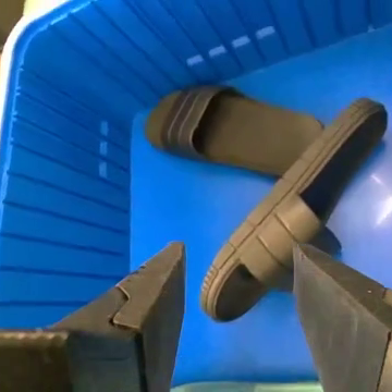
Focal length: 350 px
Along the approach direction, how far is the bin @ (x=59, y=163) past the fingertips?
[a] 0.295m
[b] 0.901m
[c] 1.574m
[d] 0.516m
[a]
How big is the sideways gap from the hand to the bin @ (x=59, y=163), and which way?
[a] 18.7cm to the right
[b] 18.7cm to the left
[b]
